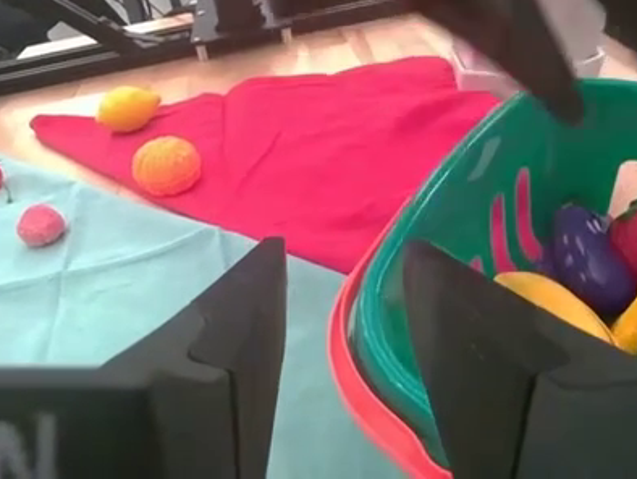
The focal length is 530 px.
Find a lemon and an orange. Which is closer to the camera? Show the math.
Lemon: at (128, 105), depth ≈ 49.4 cm
Orange: at (167, 161), depth ≈ 40.4 cm
Comparison: 40.4 < 49.4
Closer to the camera: orange
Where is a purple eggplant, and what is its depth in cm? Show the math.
Position in the image: (592, 271)
Edge pixels: (562, 207), (612, 316)
Size in the image = √((612 − 562)² + (316 − 207)²) = 120 px
True size ≈ 6.0 cm
Distance from the camera = focal length × true size ÷ size in the image = 530 × 6.0 ÷ 120 = 26.5 cm
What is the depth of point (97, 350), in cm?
29.6
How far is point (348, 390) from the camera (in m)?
0.166
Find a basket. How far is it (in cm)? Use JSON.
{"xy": [527, 164], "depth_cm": 27.5}
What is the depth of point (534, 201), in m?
0.287
